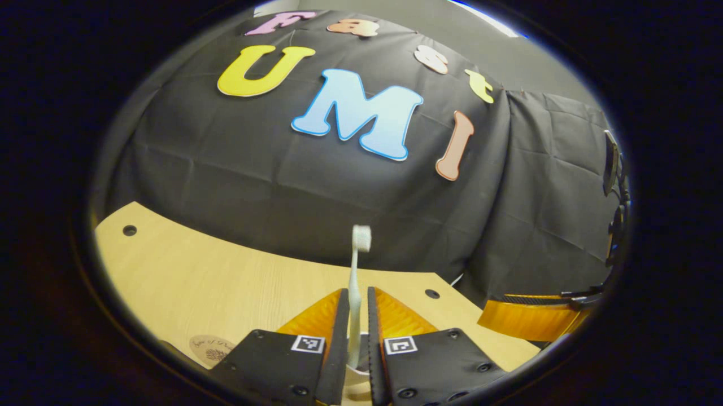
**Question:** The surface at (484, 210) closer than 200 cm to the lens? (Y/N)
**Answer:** Y

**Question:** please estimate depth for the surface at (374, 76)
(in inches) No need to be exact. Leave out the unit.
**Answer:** 21

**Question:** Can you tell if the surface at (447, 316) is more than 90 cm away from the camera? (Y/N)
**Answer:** N

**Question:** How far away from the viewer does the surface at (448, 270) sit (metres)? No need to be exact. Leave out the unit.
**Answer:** 0.75

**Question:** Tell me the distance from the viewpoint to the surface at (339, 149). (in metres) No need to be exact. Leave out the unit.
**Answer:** 0.58

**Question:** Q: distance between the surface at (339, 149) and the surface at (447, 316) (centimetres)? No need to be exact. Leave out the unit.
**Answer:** 71

